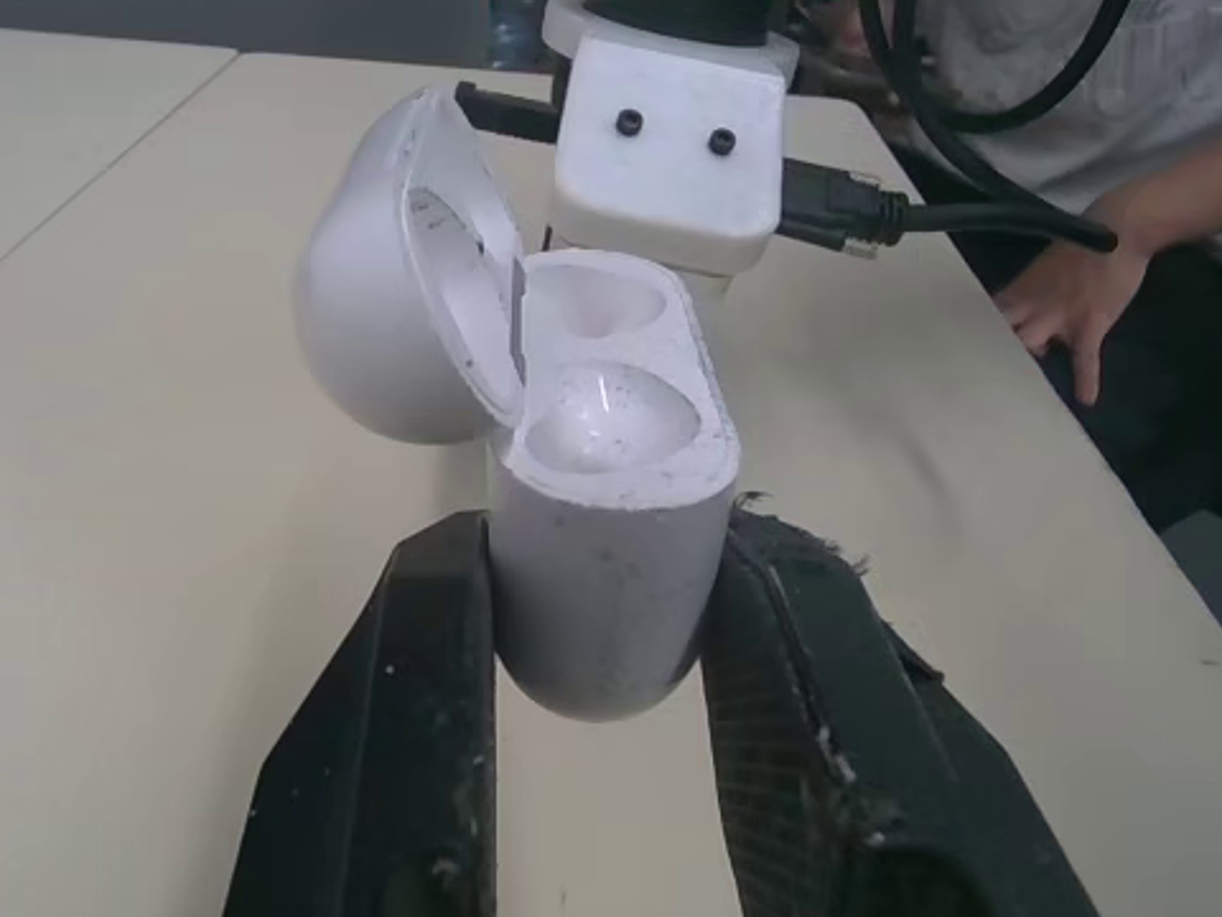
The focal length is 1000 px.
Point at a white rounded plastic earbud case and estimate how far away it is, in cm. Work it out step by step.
Position in the image: (568, 360)
Edges: (369, 132), (697, 633)
Size in the image = √((697 − 369)² + (633 − 132)²) = 599 px
Real size ≈ 5.2 cm
Depth = focal length × real size ÷ size in the image = 1000 × 5.2 ÷ 599 = 8.7 cm
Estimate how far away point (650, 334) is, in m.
0.10
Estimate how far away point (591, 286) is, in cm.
10.4
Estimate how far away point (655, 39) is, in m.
0.22
